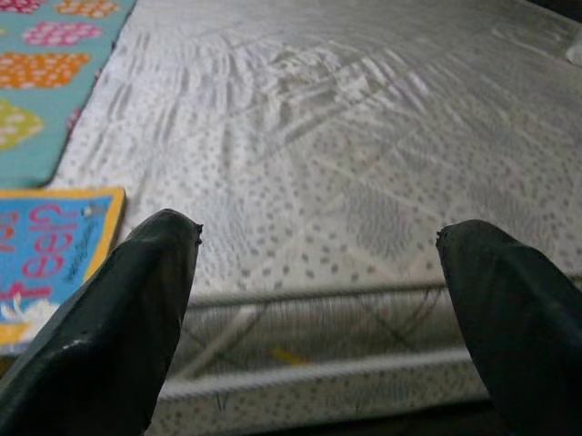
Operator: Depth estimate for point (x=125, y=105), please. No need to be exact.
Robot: The z-distance from the camera to point (x=125, y=105) is 19 in.
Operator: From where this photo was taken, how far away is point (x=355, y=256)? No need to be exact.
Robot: From where the picture was taken, point (x=355, y=256) is about 12 in away.
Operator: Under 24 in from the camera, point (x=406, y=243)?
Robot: yes
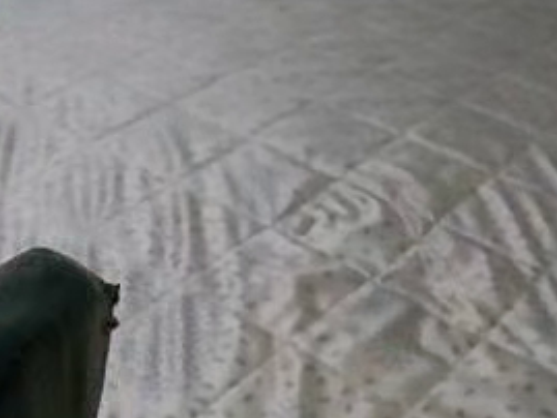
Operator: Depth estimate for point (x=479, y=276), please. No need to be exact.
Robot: The z-distance from the camera to point (x=479, y=276) is 24 in.
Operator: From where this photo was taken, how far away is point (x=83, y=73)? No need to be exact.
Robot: From where the picture was taken, point (x=83, y=73) is about 32 in away.
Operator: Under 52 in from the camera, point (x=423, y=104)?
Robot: yes
